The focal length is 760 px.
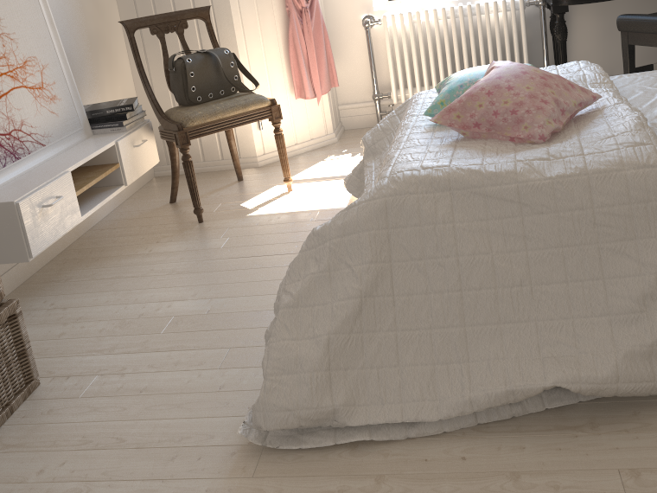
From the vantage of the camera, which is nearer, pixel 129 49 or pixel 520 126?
pixel 520 126

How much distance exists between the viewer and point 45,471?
1.88 m

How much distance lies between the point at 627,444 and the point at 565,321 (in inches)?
11.1

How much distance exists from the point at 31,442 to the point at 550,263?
4.42 feet

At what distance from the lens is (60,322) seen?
104 inches

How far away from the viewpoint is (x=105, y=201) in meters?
3.05

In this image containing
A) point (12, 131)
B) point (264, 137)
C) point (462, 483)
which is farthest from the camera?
point (264, 137)

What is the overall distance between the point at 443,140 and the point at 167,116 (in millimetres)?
1629

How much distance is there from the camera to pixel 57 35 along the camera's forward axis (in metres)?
3.13

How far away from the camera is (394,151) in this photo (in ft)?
7.08

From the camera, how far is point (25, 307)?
281 centimetres

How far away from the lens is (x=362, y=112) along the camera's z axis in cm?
456

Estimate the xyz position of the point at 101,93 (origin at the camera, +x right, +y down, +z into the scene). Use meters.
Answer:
(-1.11, -0.75, 3.71)

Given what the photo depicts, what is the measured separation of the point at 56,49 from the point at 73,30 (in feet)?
1.28

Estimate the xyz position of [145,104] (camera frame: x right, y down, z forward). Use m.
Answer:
(-0.99, -0.77, 4.10)

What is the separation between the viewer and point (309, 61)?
409 centimetres

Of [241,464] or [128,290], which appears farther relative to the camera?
[128,290]

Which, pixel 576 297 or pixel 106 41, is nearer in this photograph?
pixel 576 297

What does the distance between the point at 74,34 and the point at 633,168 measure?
2696 millimetres

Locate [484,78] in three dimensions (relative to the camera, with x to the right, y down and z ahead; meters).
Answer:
(0.46, -0.49, 2.17)

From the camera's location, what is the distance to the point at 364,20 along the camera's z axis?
425cm

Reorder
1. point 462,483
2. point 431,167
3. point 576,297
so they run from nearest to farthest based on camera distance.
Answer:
point 462,483
point 576,297
point 431,167

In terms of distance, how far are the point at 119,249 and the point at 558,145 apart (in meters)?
1.98
